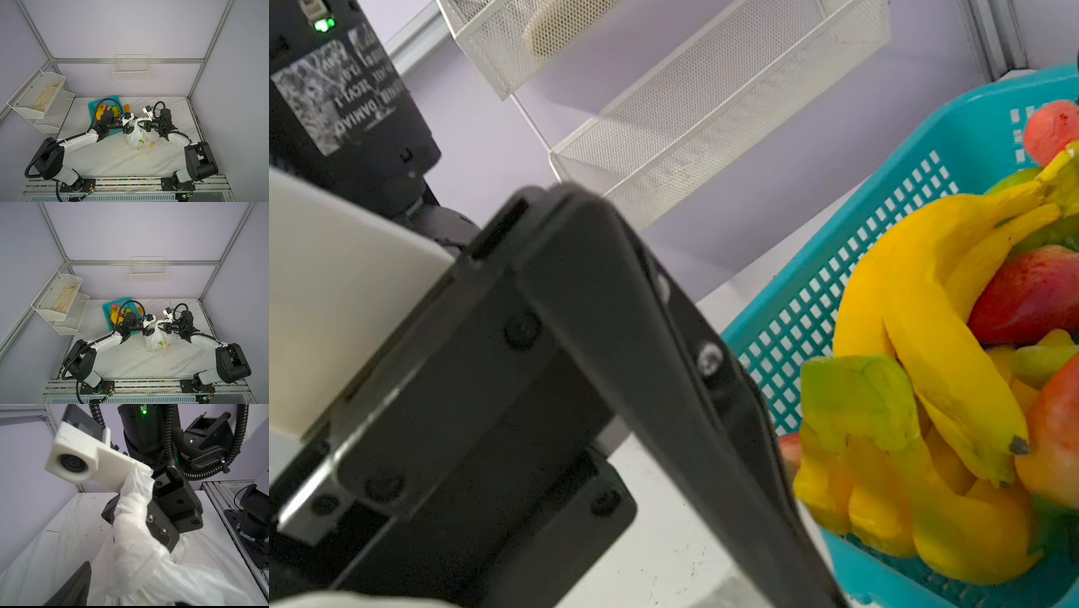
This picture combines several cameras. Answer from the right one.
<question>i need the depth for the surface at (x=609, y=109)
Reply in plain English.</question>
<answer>From where the picture was taken, the surface at (x=609, y=109) is about 0.664 meters away.</answer>
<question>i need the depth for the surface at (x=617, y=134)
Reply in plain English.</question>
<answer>From where the picture was taken, the surface at (x=617, y=134) is about 0.660 meters away.</answer>
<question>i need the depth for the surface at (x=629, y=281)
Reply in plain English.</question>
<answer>From where the picture was taken, the surface at (x=629, y=281) is about 0.095 meters away.</answer>
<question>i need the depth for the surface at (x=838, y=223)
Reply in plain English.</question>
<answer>From where the picture was taken, the surface at (x=838, y=223) is about 0.448 meters away.</answer>
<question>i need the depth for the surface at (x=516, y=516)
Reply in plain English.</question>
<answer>From where the picture was taken, the surface at (x=516, y=516) is about 0.133 meters away.</answer>
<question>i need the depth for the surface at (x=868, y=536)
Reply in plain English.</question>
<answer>From where the picture was taken, the surface at (x=868, y=536) is about 0.276 meters away.</answer>
